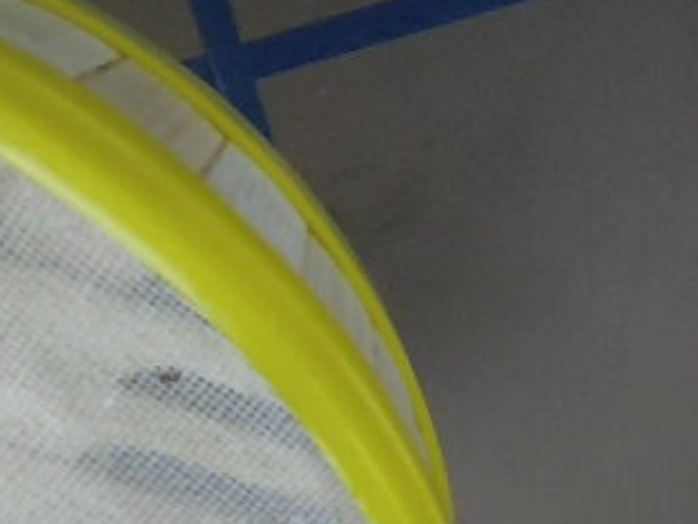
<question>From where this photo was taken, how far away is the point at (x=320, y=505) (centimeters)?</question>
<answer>15.2cm</answer>
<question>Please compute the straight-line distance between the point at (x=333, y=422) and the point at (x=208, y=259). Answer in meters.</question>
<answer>0.023m</answer>
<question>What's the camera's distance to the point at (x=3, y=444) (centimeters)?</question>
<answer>15.1cm</answer>
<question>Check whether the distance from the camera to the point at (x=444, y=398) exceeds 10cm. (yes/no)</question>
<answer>yes</answer>
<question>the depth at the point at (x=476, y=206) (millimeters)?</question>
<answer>298mm</answer>
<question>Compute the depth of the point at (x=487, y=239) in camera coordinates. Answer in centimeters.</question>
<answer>30.0cm</answer>
